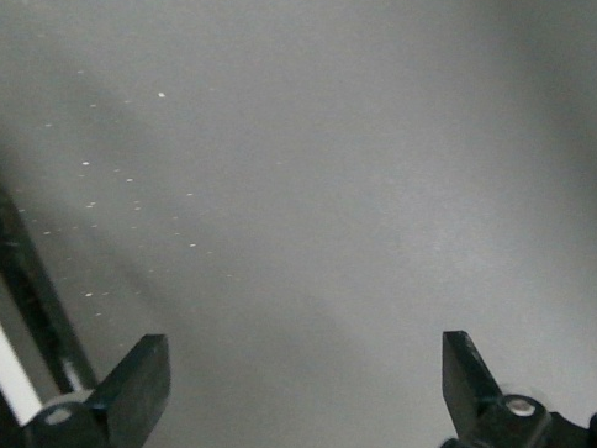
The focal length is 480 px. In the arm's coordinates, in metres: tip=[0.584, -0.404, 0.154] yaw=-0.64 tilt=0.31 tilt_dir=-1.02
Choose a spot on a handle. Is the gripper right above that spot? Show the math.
Handle: at (8, 253)
Going straight down, the gripper lands at: (252, 231)
Gap right in the image ≈ -0.107 m
Gap up in the image ≈ 0.033 m (measured parallel to the ground, though from here the point appears below the landing spot)
Image right, in the arm's axes = (cos(yaw), sin(yaw)) = (cos(-0.64), sin(-0.64)) = (0.802, -0.597)
Image up, in the arm's axes = (-sin(yaw), cos(yaw)) = (0.597, 0.802)
Move = gap right · image right + gap up · image up = -0.107 · (0.802, -0.597) + 0.033 · (0.597, 0.802) = (-0.066, 0.090) m
Goal = tip + move = (0.584, -0.404) + (-0.066, 0.090) = (0.518, -0.314) m
Distance to move = √((-0.066)² + 0.090²) = 0.112 m
Lined up (within 0.02 m)? 0.112 ≥ 0.02, so no
